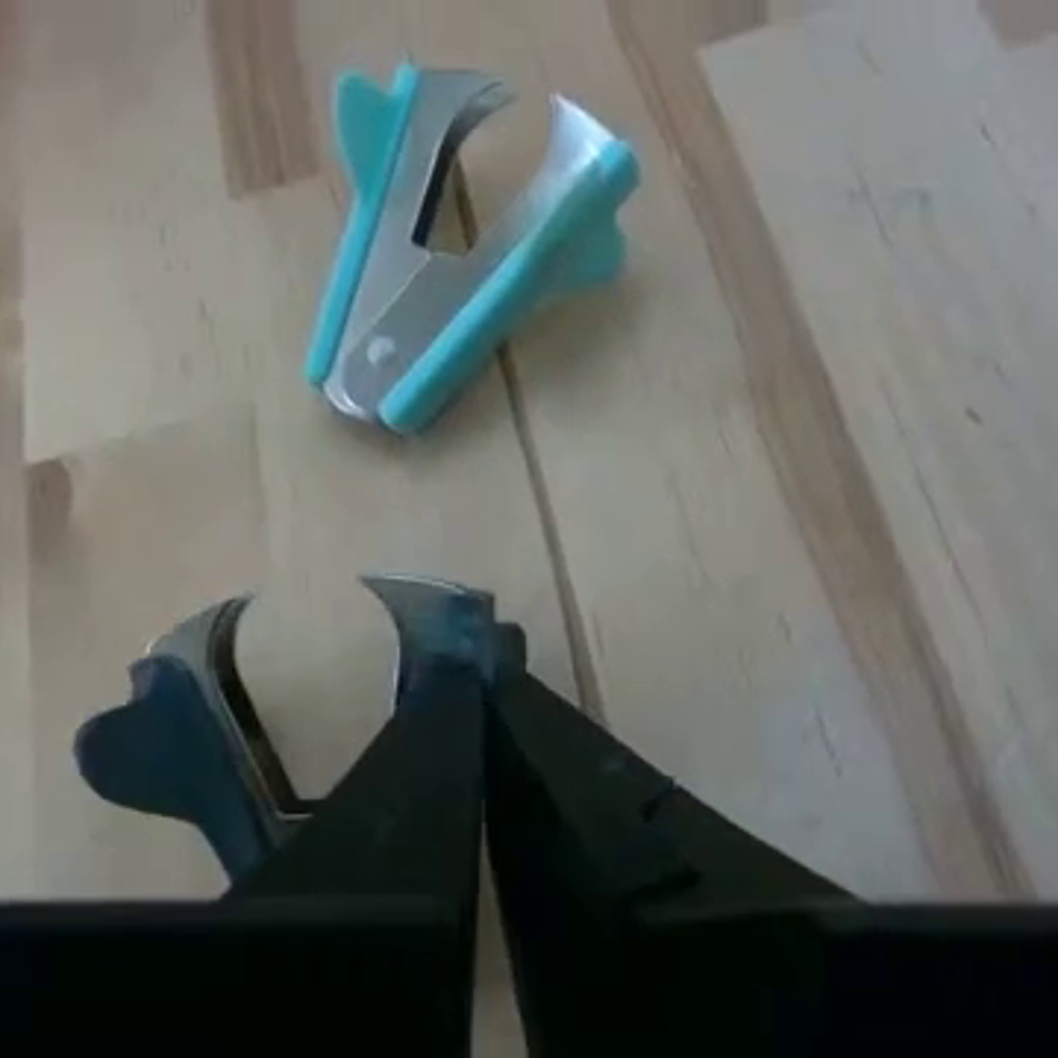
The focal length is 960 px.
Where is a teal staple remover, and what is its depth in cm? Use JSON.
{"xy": [421, 307], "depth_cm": 14.1}
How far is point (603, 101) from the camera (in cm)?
16.4
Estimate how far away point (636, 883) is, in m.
0.060
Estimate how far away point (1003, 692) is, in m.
0.118
